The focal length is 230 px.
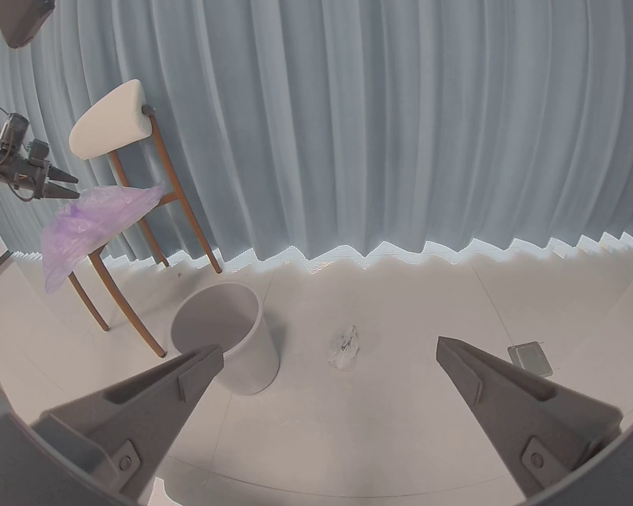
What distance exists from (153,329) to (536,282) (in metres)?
1.43

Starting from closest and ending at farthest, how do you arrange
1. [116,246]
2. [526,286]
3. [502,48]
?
[502,48] → [526,286] → [116,246]

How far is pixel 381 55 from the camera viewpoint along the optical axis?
504mm

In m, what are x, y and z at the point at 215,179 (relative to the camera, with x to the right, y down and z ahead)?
(-0.383, -0.270, 0.816)

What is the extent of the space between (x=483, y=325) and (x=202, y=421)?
83.4 centimetres

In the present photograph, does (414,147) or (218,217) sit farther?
(218,217)

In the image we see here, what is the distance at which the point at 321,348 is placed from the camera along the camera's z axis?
2.151 feet

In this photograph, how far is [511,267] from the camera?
0.75 meters

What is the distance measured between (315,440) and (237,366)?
241 millimetres

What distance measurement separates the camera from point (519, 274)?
717 millimetres

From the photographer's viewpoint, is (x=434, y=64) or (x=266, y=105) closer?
(x=434, y=64)

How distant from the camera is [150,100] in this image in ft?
2.02

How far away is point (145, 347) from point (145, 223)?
584 mm

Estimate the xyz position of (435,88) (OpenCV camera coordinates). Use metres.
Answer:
(0.346, -0.478, 0.532)

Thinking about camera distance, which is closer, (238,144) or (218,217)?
(238,144)

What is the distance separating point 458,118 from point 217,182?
866mm

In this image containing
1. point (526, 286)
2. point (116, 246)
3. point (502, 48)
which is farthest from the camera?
point (116, 246)

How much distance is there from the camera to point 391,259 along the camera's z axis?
0.89 meters

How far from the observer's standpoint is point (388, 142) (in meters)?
0.67

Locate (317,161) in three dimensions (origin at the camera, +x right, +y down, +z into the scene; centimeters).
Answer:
(0.3, -31.1, 76.1)

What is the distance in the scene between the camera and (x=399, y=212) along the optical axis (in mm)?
828

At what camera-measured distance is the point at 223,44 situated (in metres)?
0.53

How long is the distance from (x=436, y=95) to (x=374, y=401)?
855 mm
